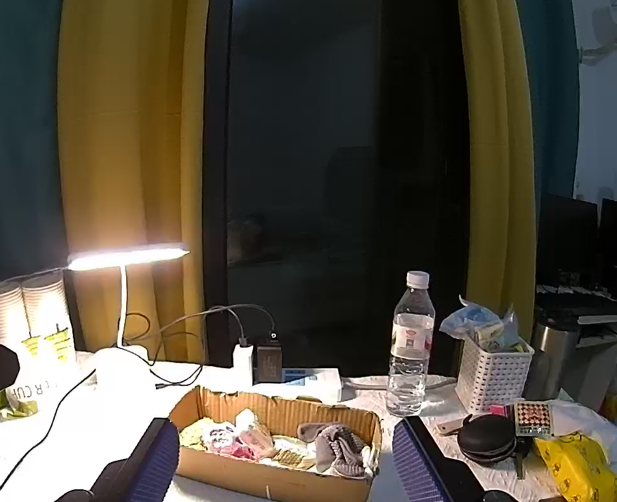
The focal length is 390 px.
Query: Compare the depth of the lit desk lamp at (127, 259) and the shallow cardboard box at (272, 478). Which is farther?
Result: The lit desk lamp.
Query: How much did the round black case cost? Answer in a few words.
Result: Can't tell from the photo.
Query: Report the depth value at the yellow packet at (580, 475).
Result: ~0.334 metres.
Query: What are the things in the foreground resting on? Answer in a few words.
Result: A white-topped table.
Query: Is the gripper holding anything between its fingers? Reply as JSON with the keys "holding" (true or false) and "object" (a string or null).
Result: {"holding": false, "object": null}
